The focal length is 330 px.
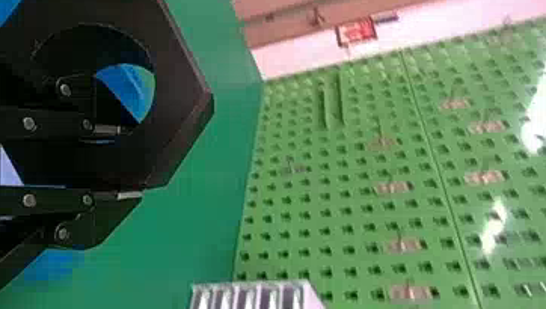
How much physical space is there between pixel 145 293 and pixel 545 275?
0.682m

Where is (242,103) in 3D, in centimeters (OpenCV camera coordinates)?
(-9.5, -15.6, 100.3)

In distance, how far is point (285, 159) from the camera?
95.3cm

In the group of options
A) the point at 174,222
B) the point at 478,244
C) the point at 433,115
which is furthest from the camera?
the point at 433,115

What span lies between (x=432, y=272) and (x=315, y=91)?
68.2 cm

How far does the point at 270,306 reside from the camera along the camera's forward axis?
525mm

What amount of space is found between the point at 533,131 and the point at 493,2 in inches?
34.23

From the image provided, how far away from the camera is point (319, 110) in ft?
3.429

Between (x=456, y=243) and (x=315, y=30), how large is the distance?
1277 mm

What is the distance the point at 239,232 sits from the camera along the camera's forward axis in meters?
0.826

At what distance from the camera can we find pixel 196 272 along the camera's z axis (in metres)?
0.626

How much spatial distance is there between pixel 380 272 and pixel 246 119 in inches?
22.92

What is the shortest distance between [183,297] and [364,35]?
4.270ft

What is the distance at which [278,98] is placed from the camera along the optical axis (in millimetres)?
1160

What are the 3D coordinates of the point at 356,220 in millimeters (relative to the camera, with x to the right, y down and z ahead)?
(194, 154, 750)

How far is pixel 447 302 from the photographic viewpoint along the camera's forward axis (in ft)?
1.923

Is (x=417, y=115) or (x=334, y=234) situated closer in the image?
(x=334, y=234)

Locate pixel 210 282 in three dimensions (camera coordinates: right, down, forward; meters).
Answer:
(-0.129, 0.265, 0.663)

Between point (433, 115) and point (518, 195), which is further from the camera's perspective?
point (433, 115)

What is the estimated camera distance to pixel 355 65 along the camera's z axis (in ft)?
3.746

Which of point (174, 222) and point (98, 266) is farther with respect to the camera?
point (174, 222)

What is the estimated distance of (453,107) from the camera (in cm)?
87.7

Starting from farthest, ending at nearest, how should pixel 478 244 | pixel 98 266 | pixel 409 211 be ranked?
pixel 409 211
pixel 478 244
pixel 98 266
